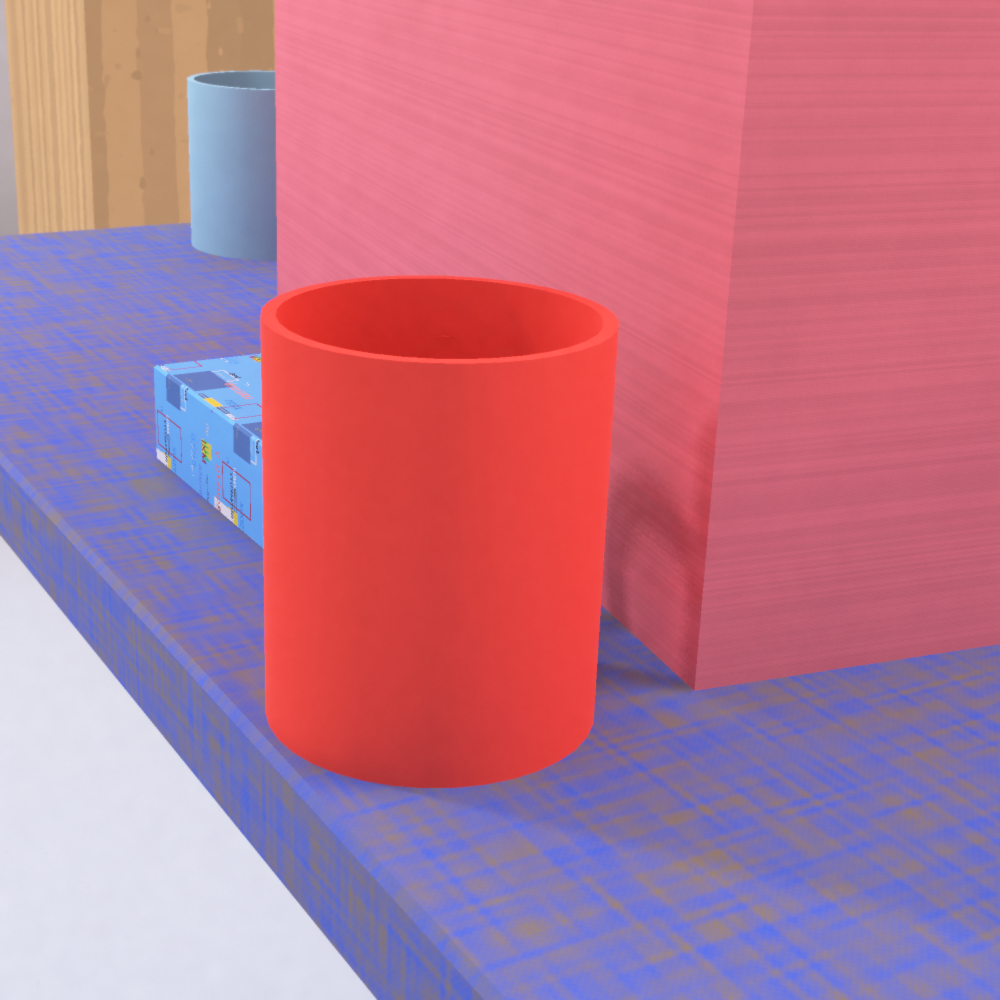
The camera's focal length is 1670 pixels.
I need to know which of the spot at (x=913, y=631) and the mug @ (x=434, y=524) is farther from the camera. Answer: the spot at (x=913, y=631)
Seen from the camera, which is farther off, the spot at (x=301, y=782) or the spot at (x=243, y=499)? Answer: the spot at (x=243, y=499)
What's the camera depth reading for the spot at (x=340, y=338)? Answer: 37.0 centimetres
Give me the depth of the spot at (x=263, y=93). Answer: 77.0 centimetres
